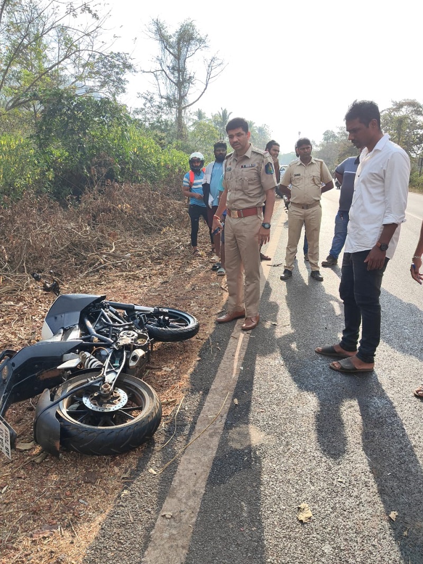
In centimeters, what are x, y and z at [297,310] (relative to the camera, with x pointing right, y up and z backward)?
(109, -36, -496)

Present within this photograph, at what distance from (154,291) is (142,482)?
141 inches

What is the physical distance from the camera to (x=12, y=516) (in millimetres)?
2047

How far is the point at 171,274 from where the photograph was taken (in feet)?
21.3

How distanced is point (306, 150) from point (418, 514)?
5.24 meters

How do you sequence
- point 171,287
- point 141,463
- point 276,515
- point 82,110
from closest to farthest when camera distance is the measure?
1. point 276,515
2. point 141,463
3. point 171,287
4. point 82,110

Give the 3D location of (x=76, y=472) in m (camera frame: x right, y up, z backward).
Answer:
(-0.81, -1.14, -2.35)

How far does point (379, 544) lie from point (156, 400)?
1.47 meters

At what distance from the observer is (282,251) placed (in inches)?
317

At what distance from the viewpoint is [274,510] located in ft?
6.73

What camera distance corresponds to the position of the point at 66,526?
199 centimetres

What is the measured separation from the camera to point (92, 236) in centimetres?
734

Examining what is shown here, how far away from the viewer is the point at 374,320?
329cm

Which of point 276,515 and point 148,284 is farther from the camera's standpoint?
point 148,284

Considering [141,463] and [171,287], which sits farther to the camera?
[171,287]

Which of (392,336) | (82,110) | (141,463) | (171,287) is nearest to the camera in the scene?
(141,463)

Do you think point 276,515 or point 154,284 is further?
point 154,284

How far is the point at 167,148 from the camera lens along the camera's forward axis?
19547 millimetres

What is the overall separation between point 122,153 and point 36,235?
6138 millimetres

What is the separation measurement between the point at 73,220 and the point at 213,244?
2.85 meters

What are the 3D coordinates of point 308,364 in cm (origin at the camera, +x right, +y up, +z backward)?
(89, -76, -362)

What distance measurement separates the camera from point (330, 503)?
6.87 feet

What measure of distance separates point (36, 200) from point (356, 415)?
8.02 meters
